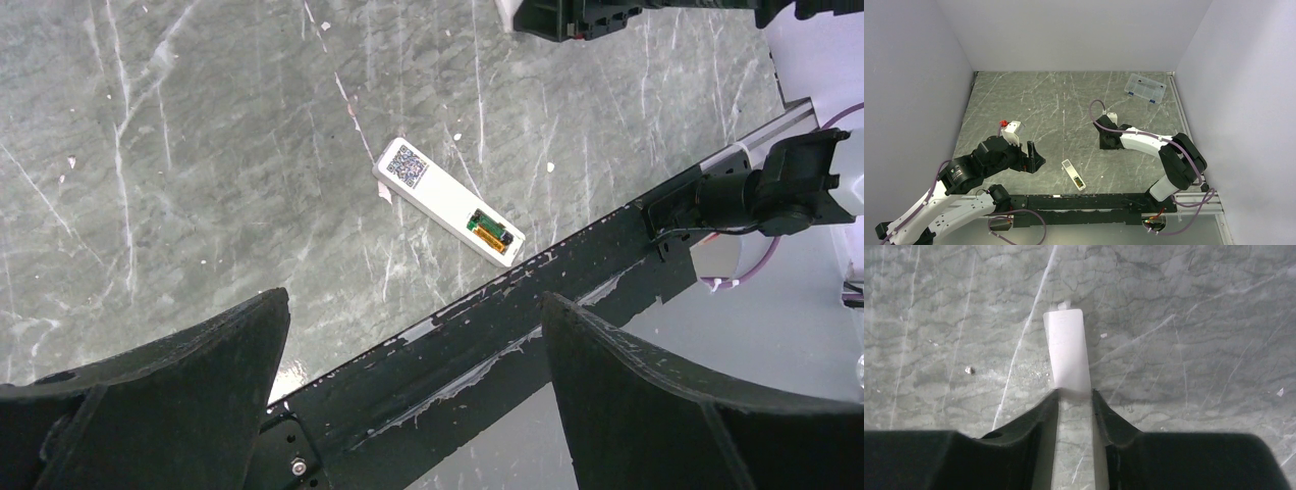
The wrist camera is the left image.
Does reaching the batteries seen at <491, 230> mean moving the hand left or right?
Right
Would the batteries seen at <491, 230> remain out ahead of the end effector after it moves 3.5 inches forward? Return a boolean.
True
